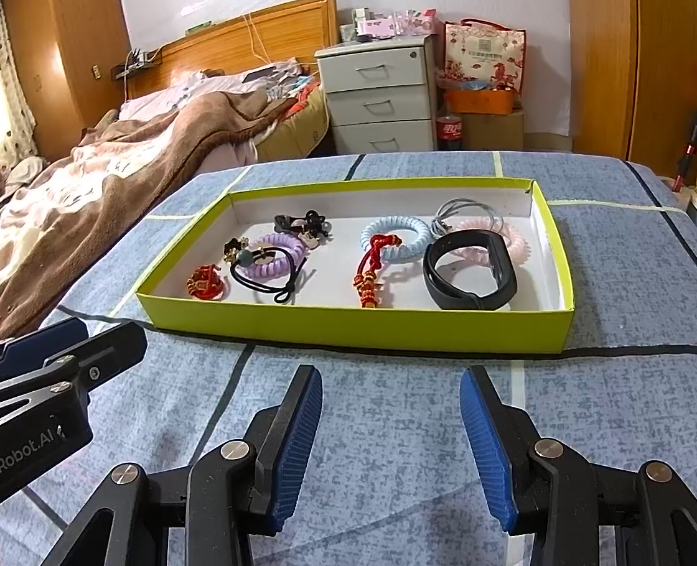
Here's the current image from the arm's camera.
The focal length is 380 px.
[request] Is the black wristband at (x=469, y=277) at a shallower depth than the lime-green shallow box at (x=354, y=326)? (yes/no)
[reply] no
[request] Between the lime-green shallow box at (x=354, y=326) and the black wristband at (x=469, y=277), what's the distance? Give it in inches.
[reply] 3.6 in
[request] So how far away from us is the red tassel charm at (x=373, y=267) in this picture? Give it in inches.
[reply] 9.8 in
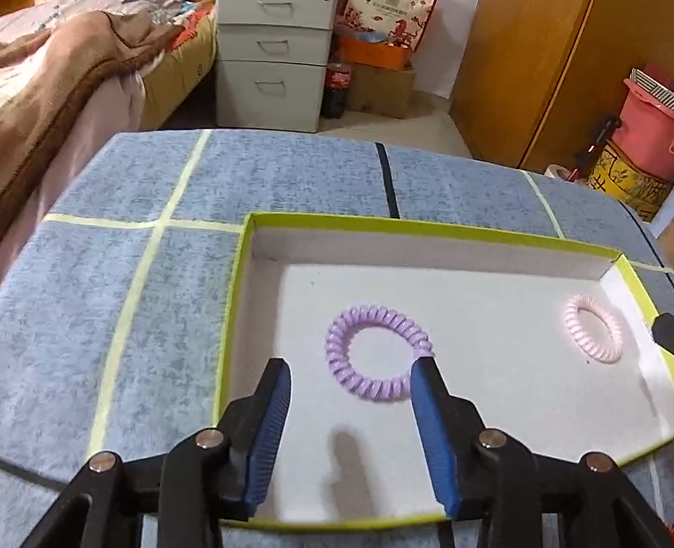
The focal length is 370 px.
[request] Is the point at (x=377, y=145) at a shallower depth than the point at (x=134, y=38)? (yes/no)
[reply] yes
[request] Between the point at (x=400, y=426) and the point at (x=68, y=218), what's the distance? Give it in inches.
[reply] 9.9 in
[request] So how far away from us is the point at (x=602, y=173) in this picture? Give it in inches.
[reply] 34.1 in
